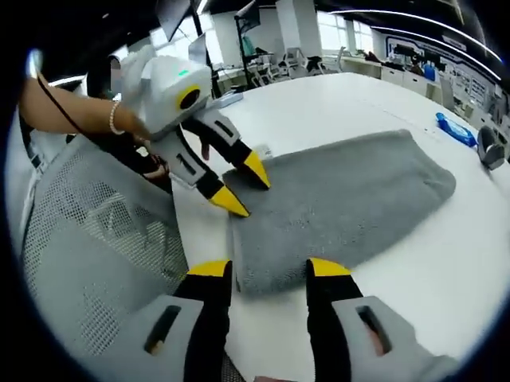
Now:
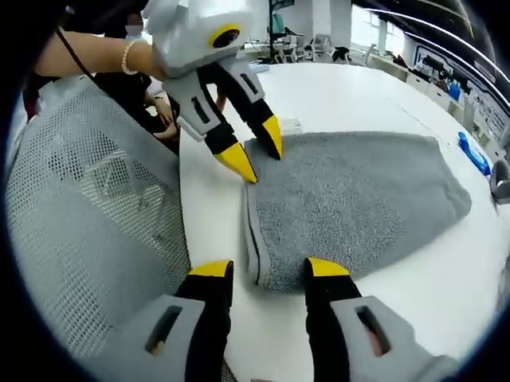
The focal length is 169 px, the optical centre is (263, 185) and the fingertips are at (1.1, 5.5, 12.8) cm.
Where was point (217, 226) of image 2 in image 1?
[215, 254]
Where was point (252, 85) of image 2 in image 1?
[226, 129]
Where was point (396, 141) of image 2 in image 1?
[367, 143]
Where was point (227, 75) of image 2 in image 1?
[203, 125]
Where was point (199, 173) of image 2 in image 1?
[195, 210]
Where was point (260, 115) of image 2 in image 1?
[241, 155]
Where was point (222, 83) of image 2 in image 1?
[201, 134]
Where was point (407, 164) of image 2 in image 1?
[379, 163]
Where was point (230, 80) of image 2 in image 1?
[207, 129]
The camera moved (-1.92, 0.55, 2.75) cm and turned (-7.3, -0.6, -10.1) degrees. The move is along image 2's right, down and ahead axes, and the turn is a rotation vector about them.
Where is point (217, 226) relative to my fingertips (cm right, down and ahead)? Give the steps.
Match in image 1: (215, 254)
Lens distortion: small
With the camera's turn undone = (215, 254) rotated by (7.3, 0.6, 10.1) degrees = (210, 221)
Disparity in x = 210 - 217 = -7 px, too small to triangulate
Depth ~ 15.8 cm
Right of the camera ~ -4.5 cm
Down from the camera ~ 4.0 cm
From the fingertips = (right, down, depth) - fingertips = (-4.5, 4.0, 15.8) - (1.1, 5.5, 12.8) = (-5.6, -1.5, 3.0) cm
Between the fingers? no
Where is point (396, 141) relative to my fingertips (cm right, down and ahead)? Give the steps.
Match in image 1: (367, 143)
Lens distortion: too large to triangulate
Depth ~ 19.8 cm
Right of the camera ~ 20.8 cm
Down from the camera ~ -7.0 cm
From the fingertips = (right, down, depth) - fingertips = (20.8, -7.0, 19.8) - (1.1, 5.5, 12.8) = (19.7, -12.5, 7.0) cm
Between the fingers? no
